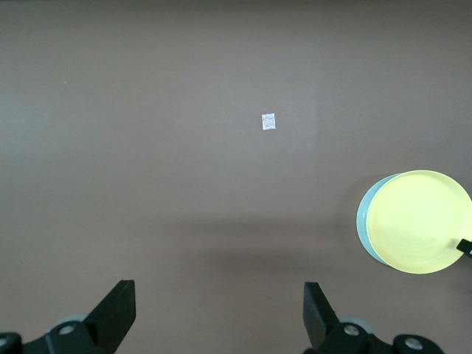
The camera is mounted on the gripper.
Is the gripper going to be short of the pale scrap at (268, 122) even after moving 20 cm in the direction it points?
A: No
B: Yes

B

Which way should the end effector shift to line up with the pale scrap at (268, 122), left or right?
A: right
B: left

A

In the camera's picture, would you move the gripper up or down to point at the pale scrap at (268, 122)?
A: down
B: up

B

